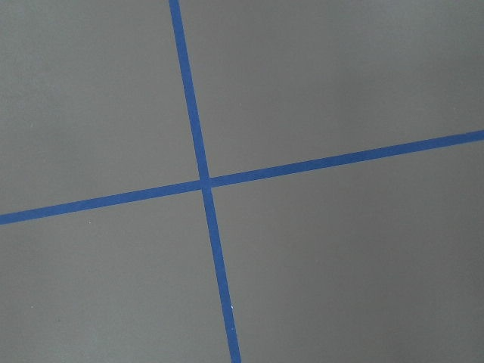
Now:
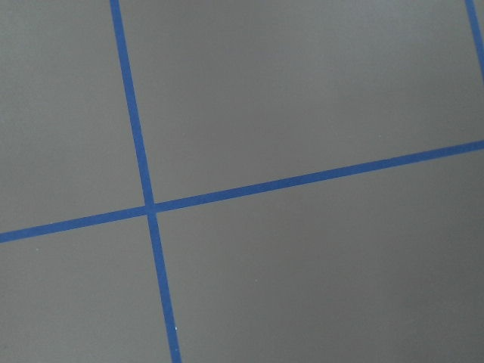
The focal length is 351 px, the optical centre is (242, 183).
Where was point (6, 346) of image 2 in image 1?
[60, 319]
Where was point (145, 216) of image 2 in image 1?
[200, 191]
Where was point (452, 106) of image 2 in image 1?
out of view
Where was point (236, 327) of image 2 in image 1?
[293, 308]
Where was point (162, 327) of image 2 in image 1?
[216, 306]
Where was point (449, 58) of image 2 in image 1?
out of view
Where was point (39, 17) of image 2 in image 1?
out of view
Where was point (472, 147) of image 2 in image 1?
out of view
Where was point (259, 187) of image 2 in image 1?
[320, 162]
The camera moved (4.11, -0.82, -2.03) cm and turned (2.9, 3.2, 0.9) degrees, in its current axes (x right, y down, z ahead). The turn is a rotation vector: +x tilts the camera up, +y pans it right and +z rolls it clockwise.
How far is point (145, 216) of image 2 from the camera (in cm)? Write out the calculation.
Same point in image 1: (200, 191)
Lens distortion: small
Without the rotation = (200, 191) rotated by (-2.9, -3.2, -0.9) degrees = (180, 210)
Shift in x = 180 - 145 = 35 px
Pixels from centre = 180 - 242 = -62 px
Depth = (focal length × move right - pixels from centre × move ahead) / shift = (351 × 4.11 - (-62) × (-2.03)) / 35 = (1442.61 - 125.86) / 35 = 1316.75 / 35 = 37.6 cm
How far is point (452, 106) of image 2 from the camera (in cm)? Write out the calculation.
Same point in image 1: out of view, so can't triangulate
Depth by eye ≈ 39.8 cm
